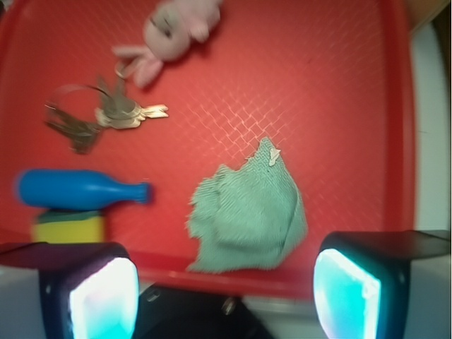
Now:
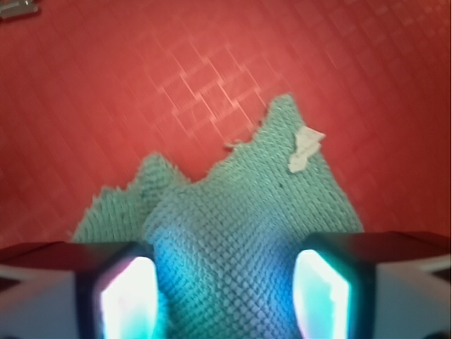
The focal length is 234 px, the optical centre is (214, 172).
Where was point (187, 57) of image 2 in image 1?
[228, 128]
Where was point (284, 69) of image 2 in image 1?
[267, 126]
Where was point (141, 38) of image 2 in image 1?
[209, 123]
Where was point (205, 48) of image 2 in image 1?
[234, 123]
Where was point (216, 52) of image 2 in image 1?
[239, 124]
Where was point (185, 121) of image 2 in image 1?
[230, 152]
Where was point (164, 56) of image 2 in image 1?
[219, 129]
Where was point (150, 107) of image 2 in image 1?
[216, 149]
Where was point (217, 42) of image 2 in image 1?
[238, 120]
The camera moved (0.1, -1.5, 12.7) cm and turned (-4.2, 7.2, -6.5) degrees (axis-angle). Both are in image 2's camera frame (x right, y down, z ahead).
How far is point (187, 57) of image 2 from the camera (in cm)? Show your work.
Same point in image 1: (228, 128)
Lens distortion: small
Without the rotation = (228, 128) rotated by (4.2, -7.2, 6.5) degrees = (205, 110)
Shift in y = 110 - 57 = 53 px
Pixels from centre = 110 - 172 = -62 px
Depth = (focal length * move down - pixels from centre * move ahead) / shift = (234 * (-1.5) - (-62) * 12.7) / 53 = (-351 - (-787.4)) / 53 = 436.4 / 53 = 8.2 cm
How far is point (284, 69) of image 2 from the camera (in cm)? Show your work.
Same point in image 1: (267, 126)
Lens distortion: small
Without the rotation = (267, 126) rotated by (4.2, -7.2, 6.5) degrees = (243, 114)
Shift in y = 114 - 69 = 45 px
Pixels from centre = 114 - 172 = -58 px
Depth = (focal length * move down - pixels from centre * move ahead) / shift = (234 * (-1.5) - (-58) * 12.7) / 45 = (-351 - (-736.6)) / 45 = 385.6 / 45 = 8.6 cm
